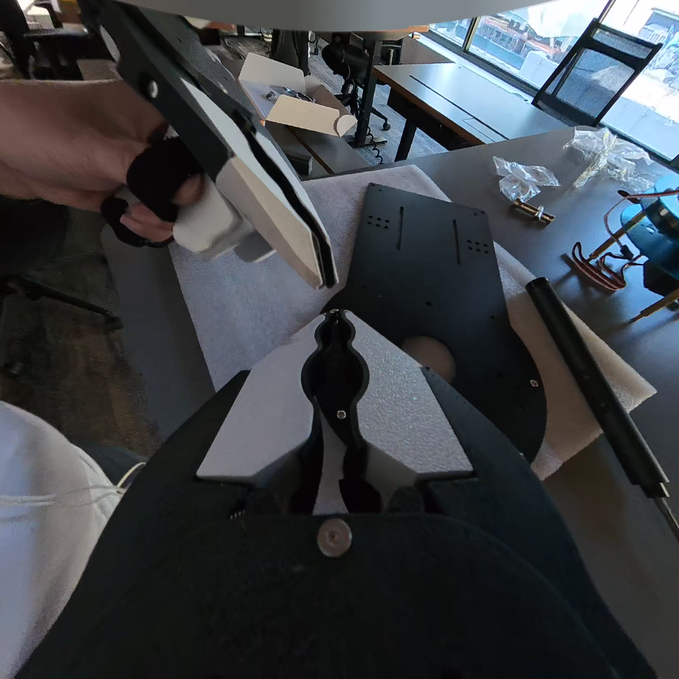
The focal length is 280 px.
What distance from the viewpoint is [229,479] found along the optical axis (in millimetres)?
64

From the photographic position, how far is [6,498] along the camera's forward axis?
142 millimetres

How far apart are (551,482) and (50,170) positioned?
32.5 centimetres

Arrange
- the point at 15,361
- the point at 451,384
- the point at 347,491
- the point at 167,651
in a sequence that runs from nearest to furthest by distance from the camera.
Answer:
the point at 167,651 → the point at 347,491 → the point at 451,384 → the point at 15,361

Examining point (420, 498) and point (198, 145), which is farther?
point (198, 145)

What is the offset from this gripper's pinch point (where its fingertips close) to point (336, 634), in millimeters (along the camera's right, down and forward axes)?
(1, 55, -113)

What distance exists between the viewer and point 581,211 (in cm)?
34.4

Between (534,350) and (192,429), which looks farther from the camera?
(534,350)

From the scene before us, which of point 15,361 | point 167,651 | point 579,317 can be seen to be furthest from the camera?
point 15,361

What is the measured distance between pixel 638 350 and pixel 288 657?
0.33 meters

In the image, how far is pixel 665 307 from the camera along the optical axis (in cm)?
27.3

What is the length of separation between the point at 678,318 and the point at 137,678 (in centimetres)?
41.8

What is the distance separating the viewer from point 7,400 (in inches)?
42.94

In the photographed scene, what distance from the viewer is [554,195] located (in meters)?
0.36

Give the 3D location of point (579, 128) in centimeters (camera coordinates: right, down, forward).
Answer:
(41.5, -36.5, 49.2)

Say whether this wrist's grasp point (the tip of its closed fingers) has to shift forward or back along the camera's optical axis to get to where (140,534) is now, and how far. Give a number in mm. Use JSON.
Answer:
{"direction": "back", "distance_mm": 99}

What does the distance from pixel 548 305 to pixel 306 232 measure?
0.666 feet

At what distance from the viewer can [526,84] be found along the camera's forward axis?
290.2 cm

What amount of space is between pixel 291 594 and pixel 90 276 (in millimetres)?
1892

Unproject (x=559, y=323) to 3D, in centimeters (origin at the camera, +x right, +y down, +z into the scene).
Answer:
(16.8, -1.2, 21.7)

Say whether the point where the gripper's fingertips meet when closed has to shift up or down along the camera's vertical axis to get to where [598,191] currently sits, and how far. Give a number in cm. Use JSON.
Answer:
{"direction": "up", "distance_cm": 18.2}

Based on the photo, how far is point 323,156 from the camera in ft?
3.31

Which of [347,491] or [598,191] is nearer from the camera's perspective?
[347,491]

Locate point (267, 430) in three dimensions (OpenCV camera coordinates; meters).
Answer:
(-0.019, 0.024, 0.074)

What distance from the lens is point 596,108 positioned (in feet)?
5.74

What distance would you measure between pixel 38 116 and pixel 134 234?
63mm

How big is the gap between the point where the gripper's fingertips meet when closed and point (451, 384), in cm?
9.0
